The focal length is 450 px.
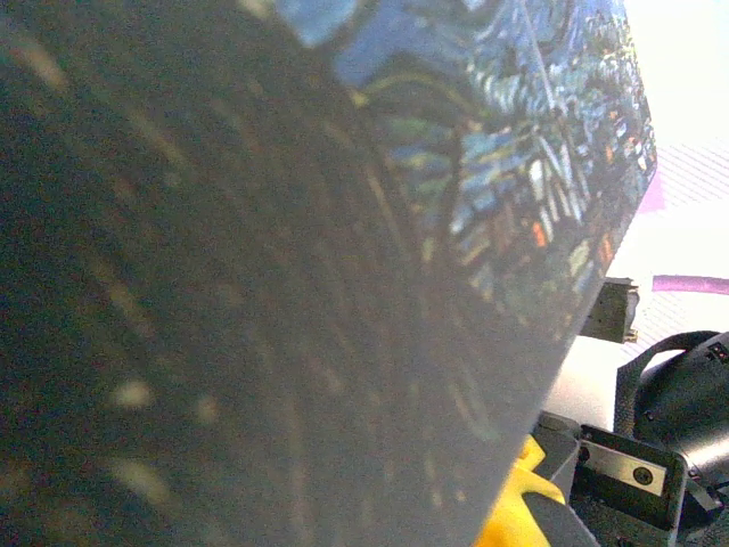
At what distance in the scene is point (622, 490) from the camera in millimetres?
156

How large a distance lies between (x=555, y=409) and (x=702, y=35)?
68.6 centimetres

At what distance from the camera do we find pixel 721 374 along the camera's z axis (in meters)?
0.197

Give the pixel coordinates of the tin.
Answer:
(457, 229)

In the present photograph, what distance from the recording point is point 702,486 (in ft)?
0.657

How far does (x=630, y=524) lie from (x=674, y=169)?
2.020ft

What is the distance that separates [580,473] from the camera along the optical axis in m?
0.164

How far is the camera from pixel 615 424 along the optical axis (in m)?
0.210

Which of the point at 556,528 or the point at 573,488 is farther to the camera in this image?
the point at 573,488

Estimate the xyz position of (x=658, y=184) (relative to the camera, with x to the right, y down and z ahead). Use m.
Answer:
(0.416, -0.126, 0.612)

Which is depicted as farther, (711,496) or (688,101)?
(688,101)

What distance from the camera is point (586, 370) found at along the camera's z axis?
165 millimetres

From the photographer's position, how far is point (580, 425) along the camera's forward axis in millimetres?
171

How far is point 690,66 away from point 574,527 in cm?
76.1

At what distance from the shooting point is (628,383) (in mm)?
211

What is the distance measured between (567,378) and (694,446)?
0.082 metres

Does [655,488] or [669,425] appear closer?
[655,488]

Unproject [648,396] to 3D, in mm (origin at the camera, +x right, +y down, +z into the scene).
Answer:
(138, 57, 210)
